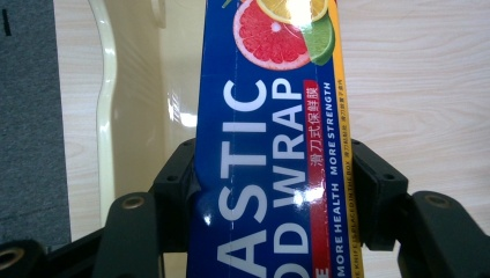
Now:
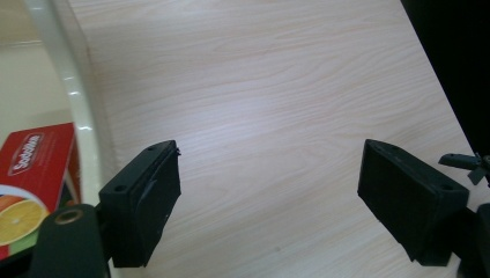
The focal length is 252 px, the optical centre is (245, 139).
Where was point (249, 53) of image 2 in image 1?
[388, 16]
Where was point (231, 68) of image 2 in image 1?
[369, 28]
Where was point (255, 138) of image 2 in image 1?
[376, 95]
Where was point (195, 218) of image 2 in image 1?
hidden
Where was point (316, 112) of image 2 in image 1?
[436, 84]
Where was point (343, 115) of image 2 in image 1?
[462, 92]
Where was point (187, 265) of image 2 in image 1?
hidden
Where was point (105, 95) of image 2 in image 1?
hidden
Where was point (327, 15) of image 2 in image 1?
out of view
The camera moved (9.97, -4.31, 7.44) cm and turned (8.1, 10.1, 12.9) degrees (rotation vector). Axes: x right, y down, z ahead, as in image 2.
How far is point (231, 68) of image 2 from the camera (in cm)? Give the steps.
Same point in image 1: (369, 28)
Lens distortion: small
With the camera's turn undone = (369, 28) rotated by (-8.1, -10.1, -12.9) degrees = (293, 56)
Disparity in x = 293 - 231 = 62 px
Pixels from centre = 293 - 245 = 48 px
Depth = (focal length * move right - pixels from centre * move ahead) / disparity = (252 * 9.97 - 48 * 7.44) / 62 = (2512.44 - 357.12) / 62 = 2155.32 / 62 = 34.8 cm
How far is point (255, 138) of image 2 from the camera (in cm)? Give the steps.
Same point in image 1: (376, 95)
Lens distortion: small
With the camera's turn undone = (376, 95) rotated by (-8.1, -10.1, -12.9) degrees = (314, 112)
Disparity in x = 314 - 255 = 59 px
Pixels from centre = 314 - 245 = 69 px
Depth = (focal length * move right - pixels from centre * move ahead) / disparity = (252 * 9.97 - 69 * 7.44) / 59 = (2512.44 - 513.36) / 59 = 1999.08 / 59 = 33.9 cm
